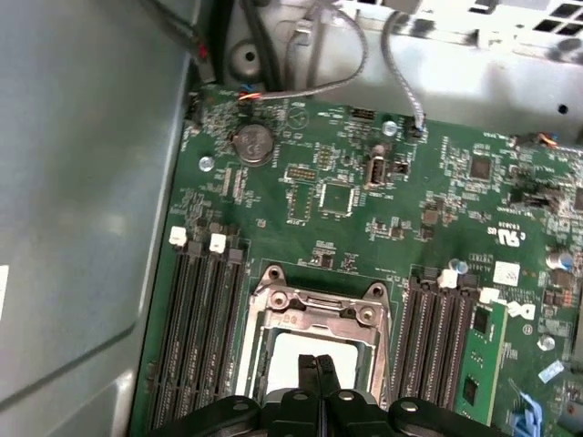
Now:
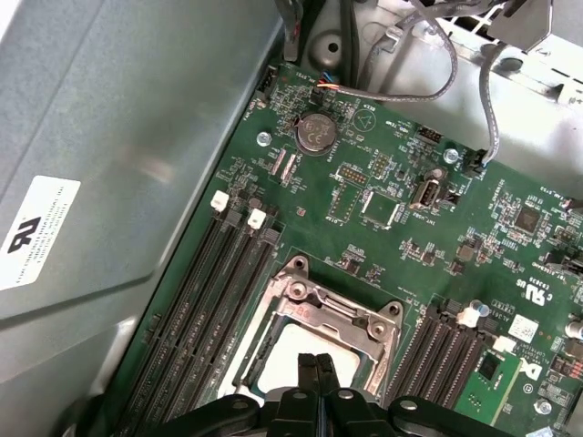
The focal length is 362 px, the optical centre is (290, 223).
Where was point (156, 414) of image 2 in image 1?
out of view
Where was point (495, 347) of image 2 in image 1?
[481, 300]
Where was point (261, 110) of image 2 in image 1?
[196, 137]
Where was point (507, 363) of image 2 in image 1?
[496, 312]
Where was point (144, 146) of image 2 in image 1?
[73, 210]
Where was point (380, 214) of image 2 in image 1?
[338, 203]
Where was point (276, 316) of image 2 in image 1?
[265, 330]
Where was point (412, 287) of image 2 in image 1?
[389, 264]
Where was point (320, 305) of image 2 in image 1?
[304, 307]
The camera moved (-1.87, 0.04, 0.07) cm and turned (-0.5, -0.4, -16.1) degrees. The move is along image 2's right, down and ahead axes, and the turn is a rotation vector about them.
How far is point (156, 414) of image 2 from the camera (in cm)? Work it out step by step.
In image 1: out of view, so can't triangulate
Estimated depth: about 19.0 cm
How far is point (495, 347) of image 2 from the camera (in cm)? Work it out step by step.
In image 1: (481, 300)
Lens distortion: small
With the camera's turn undone = (481, 300) rotated by (0.5, 0.4, 16.1) degrees = (455, 347)
Parallax in x = 455 - 495 = -40 px
Pixels from centre = 455 - 290 = 165 px
Depth = (focal length * move right - pixels from centre * move ahead) / parallax = (362 * (-1.87) - 165 * 0.07) / (-40) = (-676.94 - 11.55) / (-40) = -688.49 / (-40) = 17.2 cm
